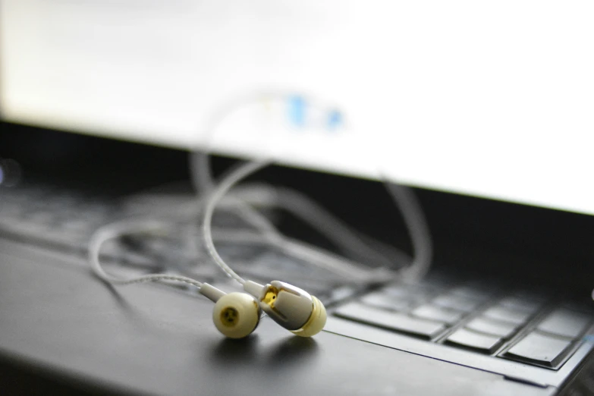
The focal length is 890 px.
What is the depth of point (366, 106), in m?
0.361
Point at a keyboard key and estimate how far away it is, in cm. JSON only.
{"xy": [390, 320], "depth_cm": 26.1}
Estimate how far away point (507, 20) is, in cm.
31.8
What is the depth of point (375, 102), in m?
0.358
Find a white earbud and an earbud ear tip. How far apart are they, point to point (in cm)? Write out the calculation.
White earbud: at (290, 306), depth ≈ 23.3 cm
Earbud ear tip: at (236, 315), depth ≈ 23.3 cm
Gap in the image plane ≈ 1.4 cm
Depth gap = 23.3 - 23.3 = 0.0 cm
Straight-line distance = √(gap in the image plane² + depth gap²) = √(1.4² + 0.0²) = 1.4 cm
